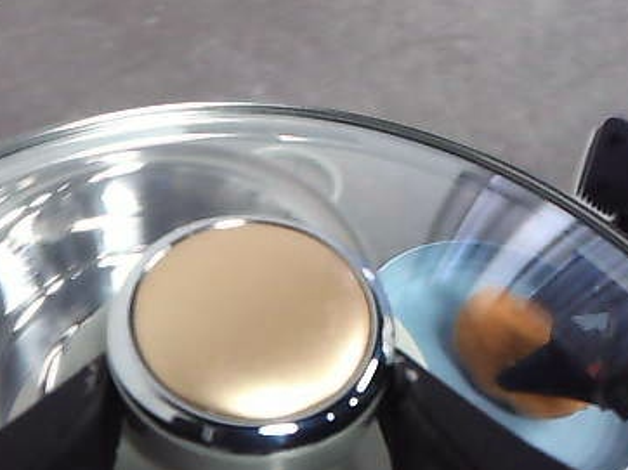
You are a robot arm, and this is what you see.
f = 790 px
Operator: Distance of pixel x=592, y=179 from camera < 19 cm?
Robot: No.
